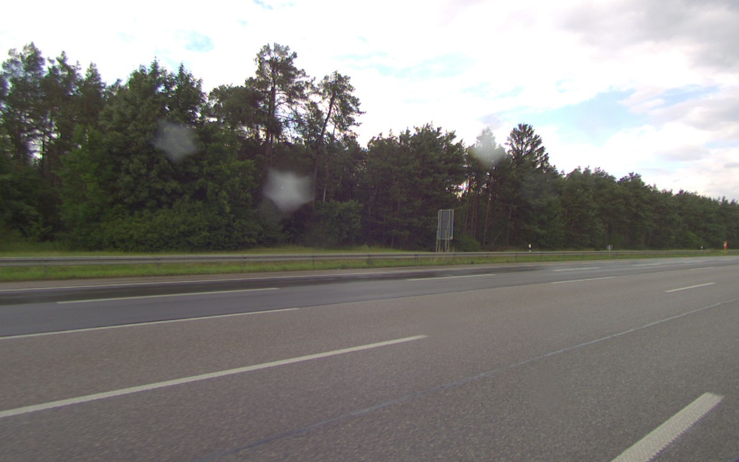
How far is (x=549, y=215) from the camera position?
209 feet

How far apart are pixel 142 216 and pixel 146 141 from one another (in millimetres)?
4740

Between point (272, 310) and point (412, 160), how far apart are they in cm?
3924

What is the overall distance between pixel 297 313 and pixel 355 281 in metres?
7.75

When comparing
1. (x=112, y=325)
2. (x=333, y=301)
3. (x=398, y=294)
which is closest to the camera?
(x=112, y=325)

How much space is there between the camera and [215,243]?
32.0 meters

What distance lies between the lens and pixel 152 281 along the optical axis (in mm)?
15995

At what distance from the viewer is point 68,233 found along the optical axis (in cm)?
2915

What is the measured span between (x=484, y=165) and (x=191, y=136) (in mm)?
36346

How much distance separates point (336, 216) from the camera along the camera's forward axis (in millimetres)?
40484

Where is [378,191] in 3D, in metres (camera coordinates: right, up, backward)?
(0.80, 3.62, -46.18)

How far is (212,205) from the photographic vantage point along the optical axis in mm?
32157

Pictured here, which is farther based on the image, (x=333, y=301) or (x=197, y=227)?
(x=197, y=227)

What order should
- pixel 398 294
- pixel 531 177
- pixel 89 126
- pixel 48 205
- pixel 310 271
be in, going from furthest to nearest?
1. pixel 531 177
2. pixel 48 205
3. pixel 89 126
4. pixel 310 271
5. pixel 398 294

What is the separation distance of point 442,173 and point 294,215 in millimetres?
14774

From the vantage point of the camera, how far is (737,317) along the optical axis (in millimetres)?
10031

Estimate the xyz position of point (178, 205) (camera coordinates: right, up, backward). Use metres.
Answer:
(-12.42, 1.62, -30.54)

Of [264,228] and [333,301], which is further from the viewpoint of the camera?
[264,228]

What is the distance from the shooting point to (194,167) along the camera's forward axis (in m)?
31.7

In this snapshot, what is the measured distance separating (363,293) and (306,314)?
3744mm

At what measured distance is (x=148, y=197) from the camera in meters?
30.2

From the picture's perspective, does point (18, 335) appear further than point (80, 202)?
No

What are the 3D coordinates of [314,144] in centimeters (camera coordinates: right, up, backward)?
(-560, 843, -4848)
